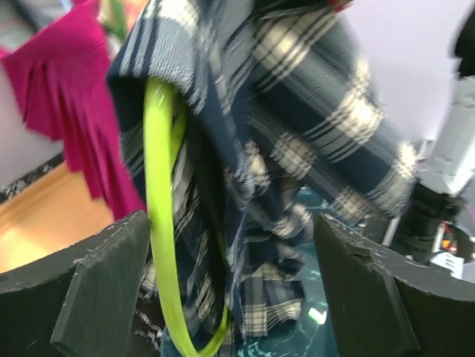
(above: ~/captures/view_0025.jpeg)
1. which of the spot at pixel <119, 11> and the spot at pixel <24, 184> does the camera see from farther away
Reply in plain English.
Comparing how far the spot at pixel <119, 11> and the spot at pixel <24, 184> are from the camera, the farther is the spot at pixel <24, 184>.
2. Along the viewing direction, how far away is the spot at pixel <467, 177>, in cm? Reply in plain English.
Along the camera's viewing axis, the spot at pixel <467, 177> is 51.0 cm out.
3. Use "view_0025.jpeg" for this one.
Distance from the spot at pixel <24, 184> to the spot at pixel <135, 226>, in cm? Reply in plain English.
Straight-line distance, the spot at pixel <135, 226> to the spot at pixel <24, 184>: 76.8 cm.
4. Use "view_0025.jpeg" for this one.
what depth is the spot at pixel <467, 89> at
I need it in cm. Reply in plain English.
The spot at pixel <467, 89> sits 40.9 cm from the camera.
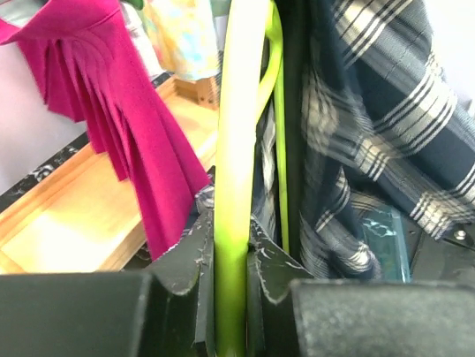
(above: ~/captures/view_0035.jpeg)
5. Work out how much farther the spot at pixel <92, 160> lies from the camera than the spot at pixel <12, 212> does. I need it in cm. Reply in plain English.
The distance from the camera to the spot at pixel <92, 160> minus the distance to the spot at pixel <12, 212> comes out to 11.6 cm.
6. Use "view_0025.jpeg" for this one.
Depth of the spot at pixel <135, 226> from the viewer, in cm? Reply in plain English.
The spot at pixel <135, 226> has a depth from the camera of 12.5 cm.
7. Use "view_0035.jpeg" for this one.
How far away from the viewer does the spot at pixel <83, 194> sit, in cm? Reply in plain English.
The camera is separated from the spot at pixel <83, 194> by 67.8 cm.
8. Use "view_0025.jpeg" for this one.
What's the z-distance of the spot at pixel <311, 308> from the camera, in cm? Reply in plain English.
The spot at pixel <311, 308> is at a depth of 54.4 cm.
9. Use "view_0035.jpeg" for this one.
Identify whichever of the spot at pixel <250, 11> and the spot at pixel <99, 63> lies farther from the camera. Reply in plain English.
Comparing the spot at pixel <250, 11> with the spot at pixel <99, 63>, the object at greater depth is the spot at pixel <99, 63>.
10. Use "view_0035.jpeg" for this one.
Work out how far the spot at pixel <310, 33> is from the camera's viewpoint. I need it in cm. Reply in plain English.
As far as I can tell, the spot at pixel <310, 33> is 16.0 cm from the camera.
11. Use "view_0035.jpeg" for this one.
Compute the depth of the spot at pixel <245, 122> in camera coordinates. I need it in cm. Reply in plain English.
The distance between the lens and the spot at pixel <245, 122> is 9.6 cm.
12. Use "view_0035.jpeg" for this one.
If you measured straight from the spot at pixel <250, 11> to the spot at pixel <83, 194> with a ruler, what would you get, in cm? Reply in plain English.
As the crow flies, the spot at pixel <250, 11> to the spot at pixel <83, 194> is 66.5 cm.
